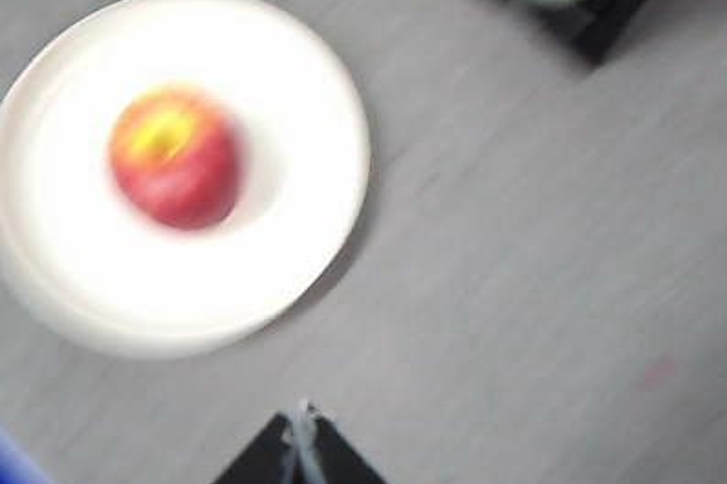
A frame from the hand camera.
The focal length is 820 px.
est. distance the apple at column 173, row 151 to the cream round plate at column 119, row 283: 3 inches
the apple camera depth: 16 inches
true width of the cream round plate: 9 inches
